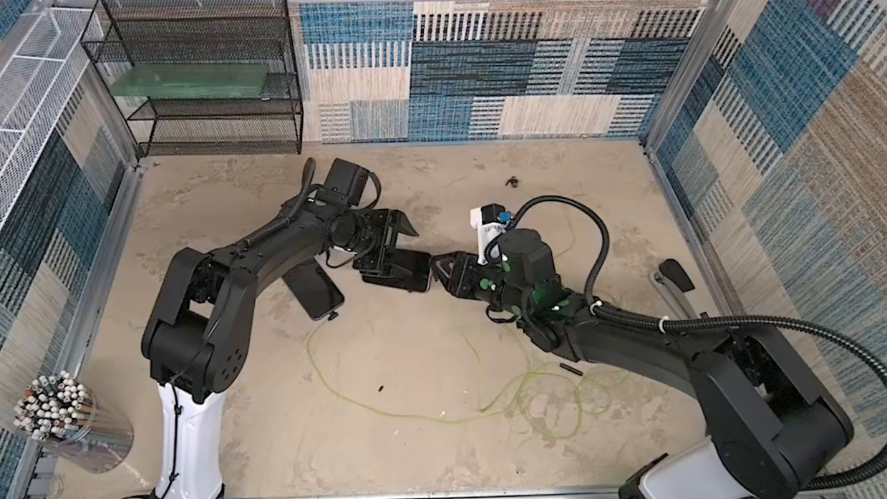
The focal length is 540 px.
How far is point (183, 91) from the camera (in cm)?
97.4
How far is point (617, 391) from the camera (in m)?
0.880
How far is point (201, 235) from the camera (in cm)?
109.0
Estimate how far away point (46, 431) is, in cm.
67.7
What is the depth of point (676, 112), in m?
1.179
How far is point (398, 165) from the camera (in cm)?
120.7
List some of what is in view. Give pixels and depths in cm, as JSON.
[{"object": "clear cup of coloured sticks", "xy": [59, 410], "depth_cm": 68.4}, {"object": "green board on shelf", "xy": [137, 82], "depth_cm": 104.1}, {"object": "white wire mesh basket", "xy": [26, 92], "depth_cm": 84.2}, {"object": "black wire mesh shelf", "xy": [202, 71], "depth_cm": 109.3}]
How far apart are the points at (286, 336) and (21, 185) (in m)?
0.465
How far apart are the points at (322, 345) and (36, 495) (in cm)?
47.7
